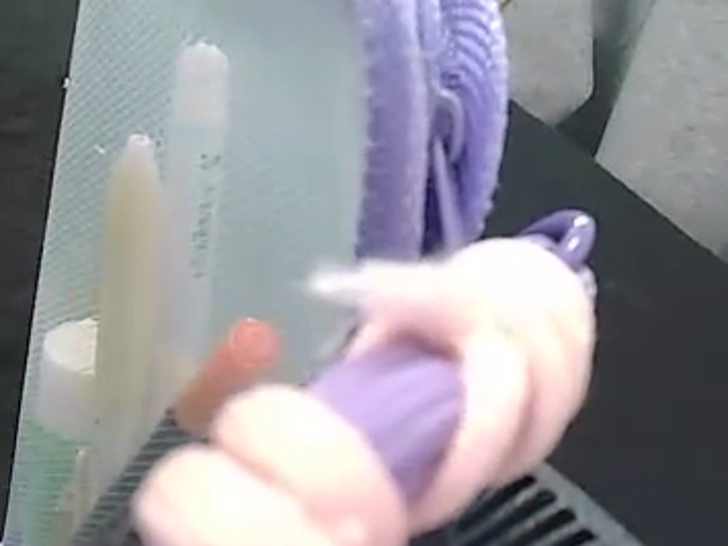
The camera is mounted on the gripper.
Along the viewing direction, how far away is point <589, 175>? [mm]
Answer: ~531 millimeters
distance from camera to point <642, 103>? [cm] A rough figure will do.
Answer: ~66 centimeters
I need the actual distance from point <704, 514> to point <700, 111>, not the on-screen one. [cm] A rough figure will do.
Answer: ~37 centimeters
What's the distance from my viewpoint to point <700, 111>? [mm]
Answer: ~642 millimeters
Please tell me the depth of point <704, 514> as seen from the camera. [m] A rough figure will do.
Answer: ~0.36 meters
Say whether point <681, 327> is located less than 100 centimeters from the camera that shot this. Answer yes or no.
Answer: yes
